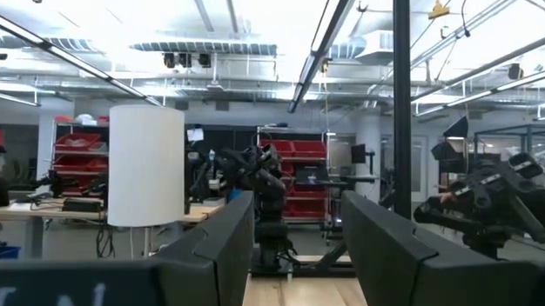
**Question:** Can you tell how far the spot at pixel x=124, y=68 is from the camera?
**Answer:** 4.72 meters

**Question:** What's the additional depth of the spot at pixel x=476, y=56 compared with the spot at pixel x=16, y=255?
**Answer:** 1.63 meters

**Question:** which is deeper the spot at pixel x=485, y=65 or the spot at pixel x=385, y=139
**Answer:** the spot at pixel x=385, y=139

